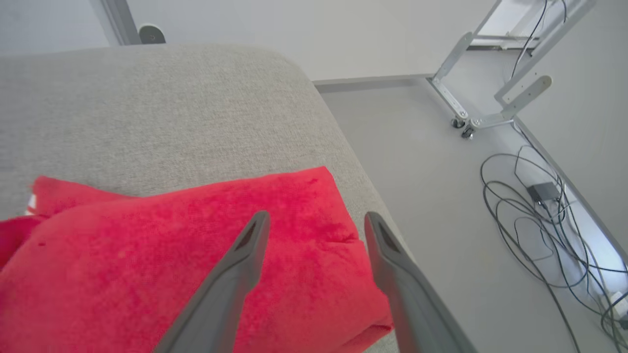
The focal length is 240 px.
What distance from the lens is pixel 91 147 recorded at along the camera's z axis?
192 millimetres

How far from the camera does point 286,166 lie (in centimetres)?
22.5

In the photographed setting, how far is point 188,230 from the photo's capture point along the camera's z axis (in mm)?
148

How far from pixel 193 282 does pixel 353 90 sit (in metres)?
0.773

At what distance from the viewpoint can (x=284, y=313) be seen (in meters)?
0.138

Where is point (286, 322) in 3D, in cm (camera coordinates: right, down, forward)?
(-1.6, 8.3, 13.6)

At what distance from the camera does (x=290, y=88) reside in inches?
11.90

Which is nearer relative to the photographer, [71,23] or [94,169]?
[94,169]

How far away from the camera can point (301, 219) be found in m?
0.172

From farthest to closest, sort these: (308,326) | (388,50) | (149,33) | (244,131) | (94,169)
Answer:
(388,50)
(149,33)
(244,131)
(94,169)
(308,326)

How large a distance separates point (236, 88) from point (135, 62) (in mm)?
118

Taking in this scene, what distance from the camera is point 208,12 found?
19.41 inches

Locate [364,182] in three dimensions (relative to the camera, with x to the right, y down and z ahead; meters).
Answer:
(0.050, 0.006, 0.238)

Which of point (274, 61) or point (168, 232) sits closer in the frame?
point (168, 232)

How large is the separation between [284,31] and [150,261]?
61.2 cm

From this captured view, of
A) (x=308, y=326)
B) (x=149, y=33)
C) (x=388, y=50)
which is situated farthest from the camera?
(x=388, y=50)

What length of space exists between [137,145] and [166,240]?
111mm

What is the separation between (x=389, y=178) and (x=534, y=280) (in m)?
0.420

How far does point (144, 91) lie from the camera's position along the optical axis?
242 millimetres

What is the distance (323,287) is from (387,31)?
0.755 metres

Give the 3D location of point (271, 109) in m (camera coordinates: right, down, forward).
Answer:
(-0.049, -0.075, 0.271)

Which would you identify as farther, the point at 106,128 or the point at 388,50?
the point at 388,50

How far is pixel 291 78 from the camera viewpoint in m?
0.317
